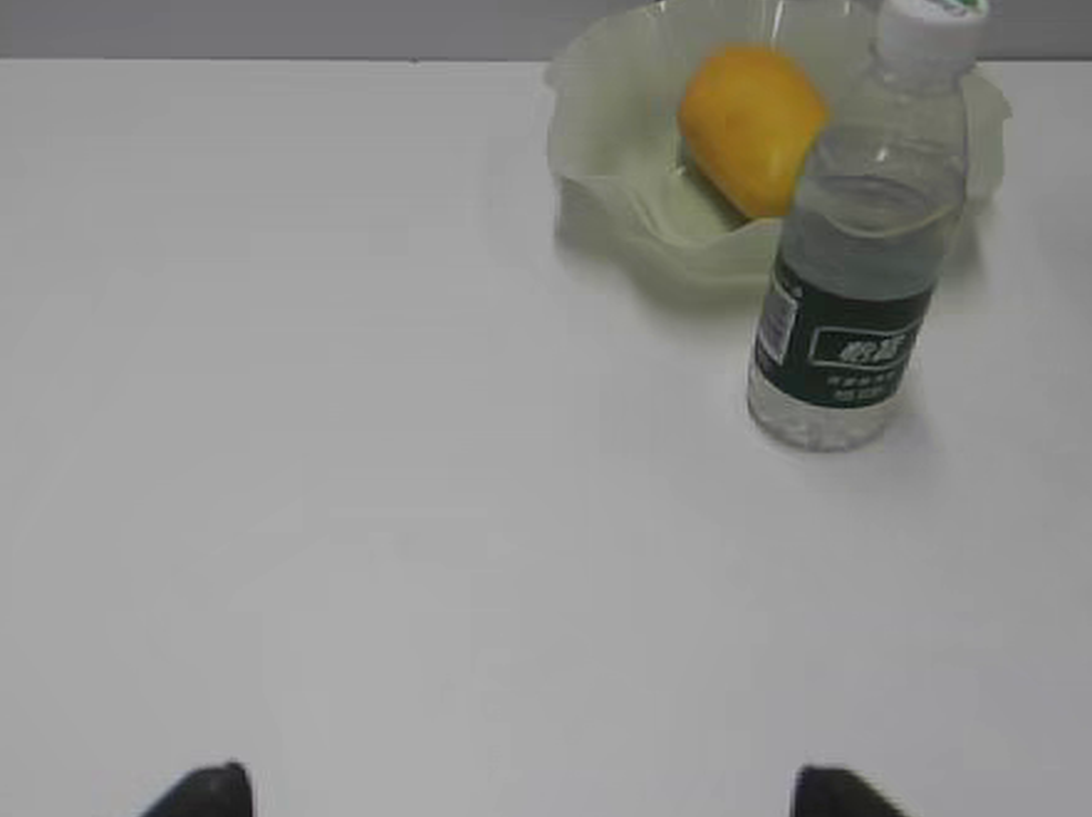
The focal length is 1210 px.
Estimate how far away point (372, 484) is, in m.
0.465
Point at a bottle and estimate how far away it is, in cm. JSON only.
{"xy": [880, 189], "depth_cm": 39.9}
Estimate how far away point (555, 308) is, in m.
0.537
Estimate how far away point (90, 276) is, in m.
0.549
